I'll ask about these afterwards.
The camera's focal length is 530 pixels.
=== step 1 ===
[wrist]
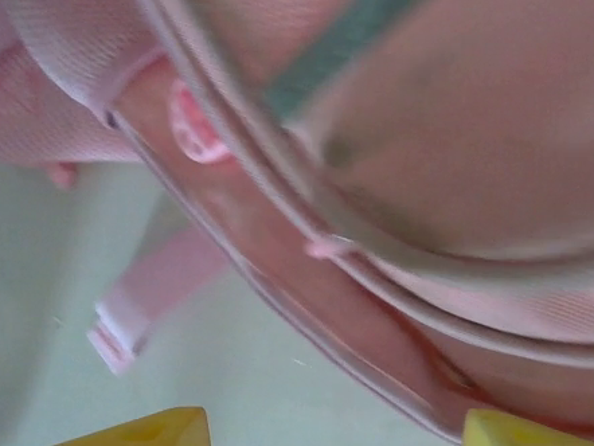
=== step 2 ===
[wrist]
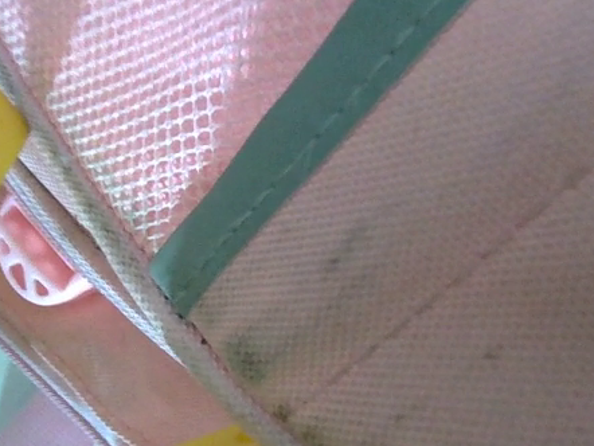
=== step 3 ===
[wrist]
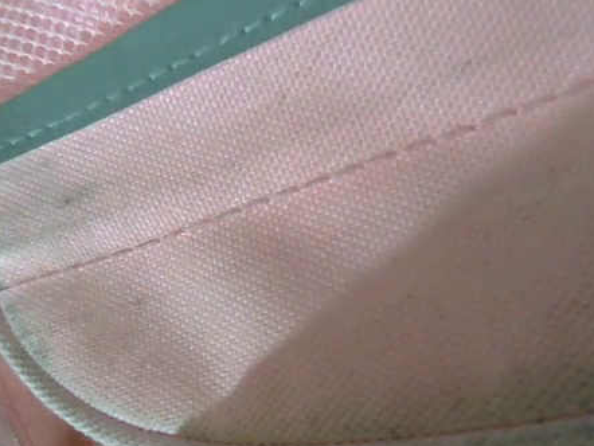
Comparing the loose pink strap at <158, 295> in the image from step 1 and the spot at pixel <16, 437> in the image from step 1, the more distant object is the spot at pixel <16, 437> in the image from step 1.
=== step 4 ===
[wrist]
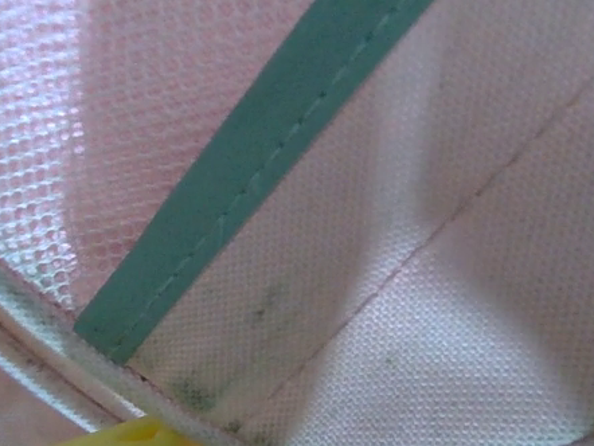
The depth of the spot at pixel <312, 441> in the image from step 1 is 21.1 cm.
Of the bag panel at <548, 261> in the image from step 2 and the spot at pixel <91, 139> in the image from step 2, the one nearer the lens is the bag panel at <548, 261> in the image from step 2.
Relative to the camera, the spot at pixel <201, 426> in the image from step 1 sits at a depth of 9.0 cm.
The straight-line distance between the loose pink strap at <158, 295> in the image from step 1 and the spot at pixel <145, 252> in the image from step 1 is 2.0 cm.
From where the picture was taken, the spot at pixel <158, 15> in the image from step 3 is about 7.7 cm away.
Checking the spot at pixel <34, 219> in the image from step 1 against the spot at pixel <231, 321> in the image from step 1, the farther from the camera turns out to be the spot at pixel <34, 219> in the image from step 1.
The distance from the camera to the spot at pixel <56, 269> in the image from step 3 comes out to 8.4 cm.
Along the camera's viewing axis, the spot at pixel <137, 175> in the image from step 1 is 23.9 cm out.
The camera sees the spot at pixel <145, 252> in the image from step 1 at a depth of 23.9 cm.
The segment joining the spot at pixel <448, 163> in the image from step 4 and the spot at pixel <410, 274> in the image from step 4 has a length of 1.5 cm.
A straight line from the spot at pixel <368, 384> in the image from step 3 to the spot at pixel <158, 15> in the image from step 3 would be 5.8 cm long.
